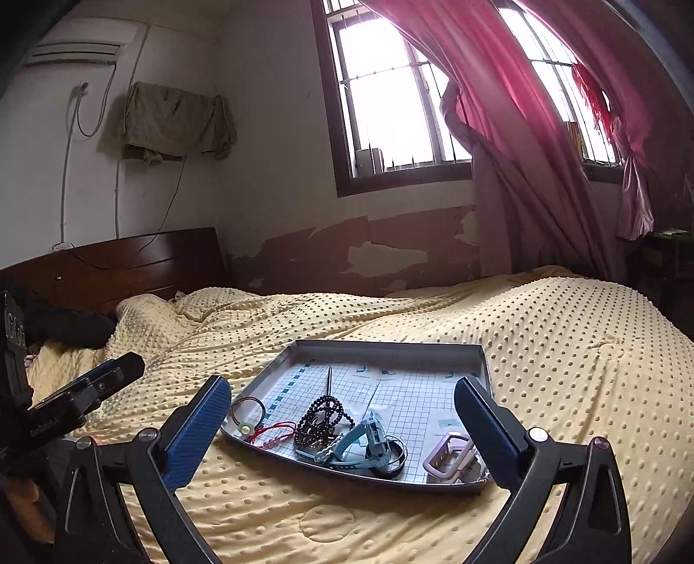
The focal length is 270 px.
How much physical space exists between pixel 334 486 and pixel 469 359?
0.911 ft

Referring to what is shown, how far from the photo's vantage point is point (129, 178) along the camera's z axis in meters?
0.969

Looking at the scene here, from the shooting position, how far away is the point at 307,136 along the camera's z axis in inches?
46.89

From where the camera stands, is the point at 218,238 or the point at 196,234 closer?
the point at 196,234

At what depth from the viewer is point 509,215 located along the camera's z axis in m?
0.870

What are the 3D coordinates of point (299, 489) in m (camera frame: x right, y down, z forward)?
(-0.046, 0.200, 0.232)

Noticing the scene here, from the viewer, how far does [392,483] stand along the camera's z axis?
0.680 ft

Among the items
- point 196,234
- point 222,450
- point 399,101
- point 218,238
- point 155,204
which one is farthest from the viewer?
point 218,238

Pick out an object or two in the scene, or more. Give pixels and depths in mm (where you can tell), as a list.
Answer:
- grey tray (390, 347): 445 mm
- red cord (275, 431)

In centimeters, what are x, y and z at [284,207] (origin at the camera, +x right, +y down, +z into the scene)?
(-31.3, -50.9, 134.9)

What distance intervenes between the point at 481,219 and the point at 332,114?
88.2 centimetres

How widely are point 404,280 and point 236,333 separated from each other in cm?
79.2

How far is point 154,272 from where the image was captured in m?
1.123

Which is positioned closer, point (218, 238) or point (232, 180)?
point (232, 180)

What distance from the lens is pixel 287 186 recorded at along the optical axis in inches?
51.51

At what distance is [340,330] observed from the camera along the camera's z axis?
65.3 cm

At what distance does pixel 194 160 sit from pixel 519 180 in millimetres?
1782

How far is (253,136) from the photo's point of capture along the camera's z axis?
4.320 ft
